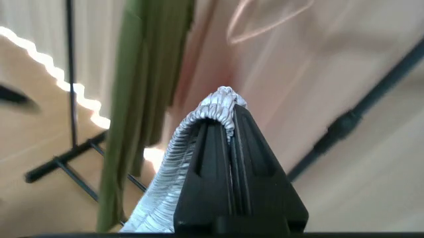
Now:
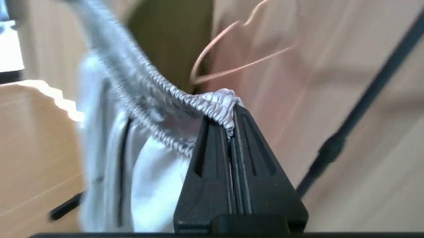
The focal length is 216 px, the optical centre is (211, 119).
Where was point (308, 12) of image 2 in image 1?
out of view
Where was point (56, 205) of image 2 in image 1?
[34, 166]
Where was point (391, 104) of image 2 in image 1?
[405, 80]
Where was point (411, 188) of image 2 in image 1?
[403, 166]
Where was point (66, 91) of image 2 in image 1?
[39, 41]
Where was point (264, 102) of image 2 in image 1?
[265, 68]
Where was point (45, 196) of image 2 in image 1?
[20, 157]
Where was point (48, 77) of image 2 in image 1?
[16, 22]
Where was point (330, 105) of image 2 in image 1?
[338, 76]
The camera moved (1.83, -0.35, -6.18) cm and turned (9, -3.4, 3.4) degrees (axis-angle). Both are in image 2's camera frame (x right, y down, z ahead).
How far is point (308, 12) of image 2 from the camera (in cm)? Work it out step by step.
In image 1: out of view, so can't triangulate
Estimated depth ≈ 53.1 cm
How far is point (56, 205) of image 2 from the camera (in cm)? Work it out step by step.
In image 1: (34, 166)
Lens distortion: small
With the camera's turn undone = (34, 166) rotated by (-9, 3.4, -3.4) degrees = (50, 210)
Disparity in x = 50 - 56 = -6 px, too small to triangulate
Estimated depth ≈ 93.9 cm
